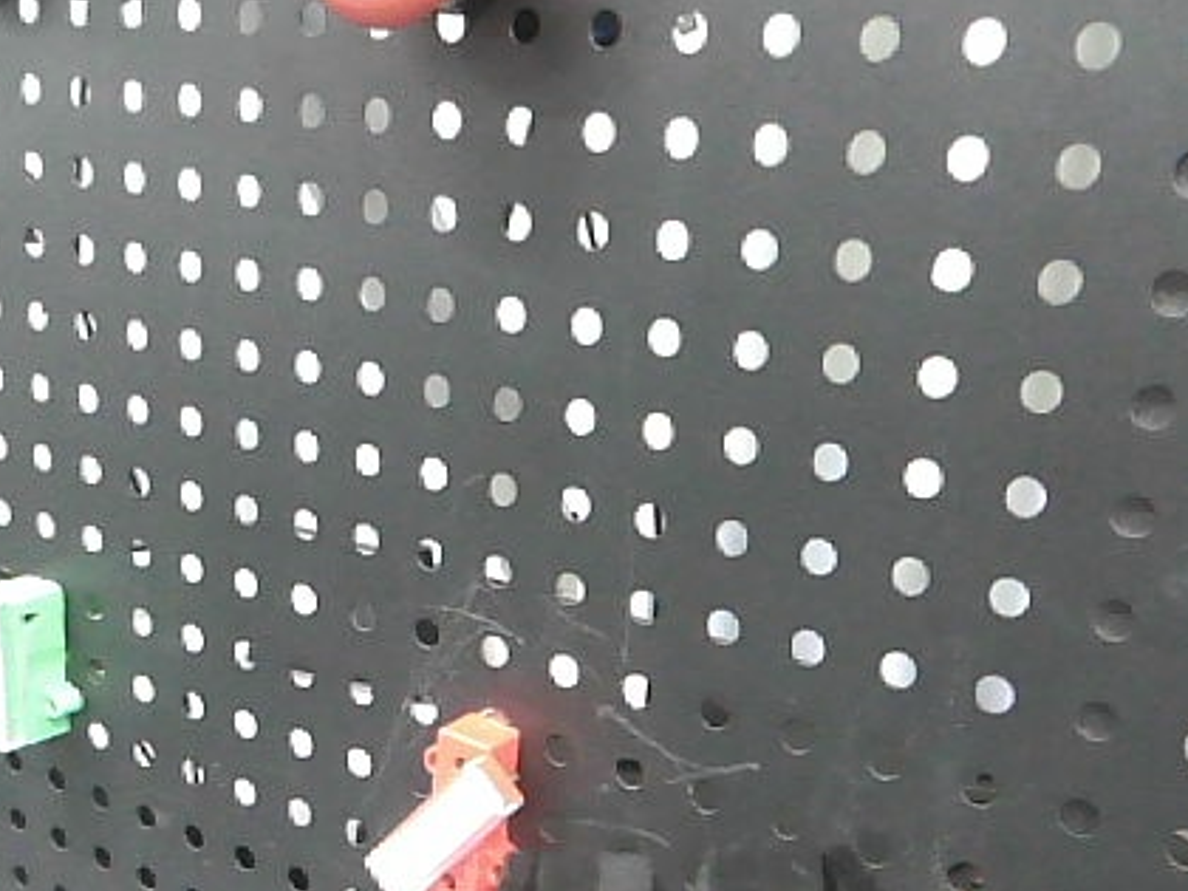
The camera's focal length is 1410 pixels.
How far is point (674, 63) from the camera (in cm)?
23.0
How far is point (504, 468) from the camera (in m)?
0.26
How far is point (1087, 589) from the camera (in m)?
0.21
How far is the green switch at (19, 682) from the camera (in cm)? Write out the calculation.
Real size ≈ 3.7 cm
Endpoints: (1, 583), (31, 742)
Apparent size = √((31 - 1)² + (742 - 583)²) = 162 px
Distance from the camera = focal length · real size / apparent size = 1410 · 3.7 / 162 = 32.2 cm
